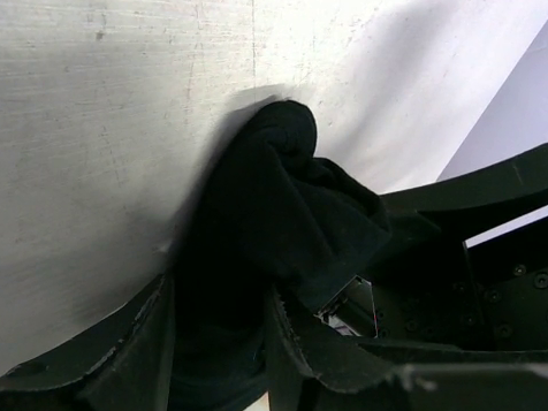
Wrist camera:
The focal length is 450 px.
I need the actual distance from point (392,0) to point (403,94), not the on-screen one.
Around 9.7cm
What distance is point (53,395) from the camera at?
Around 5.1cm
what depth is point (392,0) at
Around 17.0cm
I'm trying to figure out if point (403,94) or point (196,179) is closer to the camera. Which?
Point (196,179)
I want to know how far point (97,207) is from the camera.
Around 10.2cm
